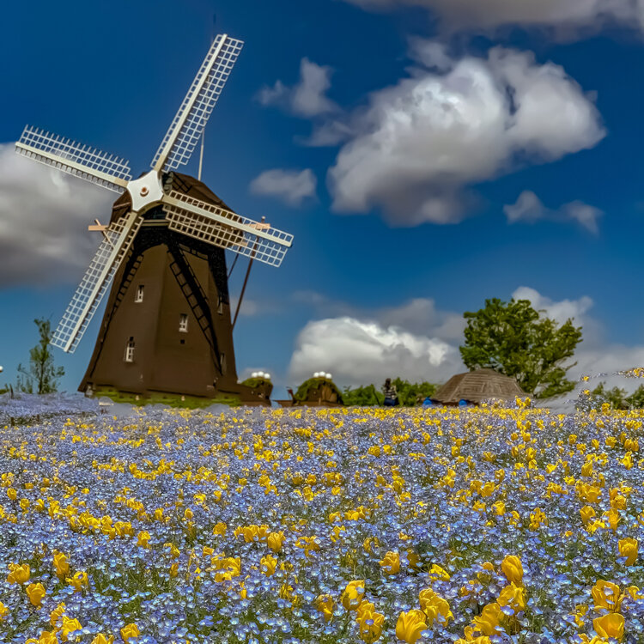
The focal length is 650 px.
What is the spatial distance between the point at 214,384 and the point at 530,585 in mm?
26630

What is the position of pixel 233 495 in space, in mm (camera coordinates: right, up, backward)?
(-876, -1722, -6477)

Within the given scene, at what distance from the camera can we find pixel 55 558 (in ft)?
16.0

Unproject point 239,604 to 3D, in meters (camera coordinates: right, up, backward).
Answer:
(-0.48, -1.64, -3.78)

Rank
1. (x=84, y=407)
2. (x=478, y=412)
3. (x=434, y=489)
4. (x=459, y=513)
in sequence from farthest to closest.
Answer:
(x=84, y=407) > (x=478, y=412) > (x=434, y=489) > (x=459, y=513)

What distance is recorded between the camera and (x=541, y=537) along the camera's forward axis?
4.61 metres

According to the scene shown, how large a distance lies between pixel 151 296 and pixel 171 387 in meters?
4.08

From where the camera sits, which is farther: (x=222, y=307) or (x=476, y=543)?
(x=222, y=307)

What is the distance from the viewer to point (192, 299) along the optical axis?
29219mm

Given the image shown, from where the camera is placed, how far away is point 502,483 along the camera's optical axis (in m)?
6.30

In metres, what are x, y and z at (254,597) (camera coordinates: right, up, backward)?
(-0.40, -1.65, -3.89)

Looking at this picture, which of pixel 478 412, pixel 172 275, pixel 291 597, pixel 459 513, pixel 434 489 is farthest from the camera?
pixel 172 275

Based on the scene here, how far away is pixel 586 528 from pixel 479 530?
80cm

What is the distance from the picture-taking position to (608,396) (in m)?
14.5

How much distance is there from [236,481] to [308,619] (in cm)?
380

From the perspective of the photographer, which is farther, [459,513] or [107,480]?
[107,480]

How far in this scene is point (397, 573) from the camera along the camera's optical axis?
169 inches

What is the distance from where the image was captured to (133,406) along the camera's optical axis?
939 inches

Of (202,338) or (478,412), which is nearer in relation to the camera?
(478,412)

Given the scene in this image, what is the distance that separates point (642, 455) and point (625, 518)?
3.52m

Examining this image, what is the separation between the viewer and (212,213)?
28.5 metres

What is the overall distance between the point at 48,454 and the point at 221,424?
3.53 metres

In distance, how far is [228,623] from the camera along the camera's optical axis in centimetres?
383
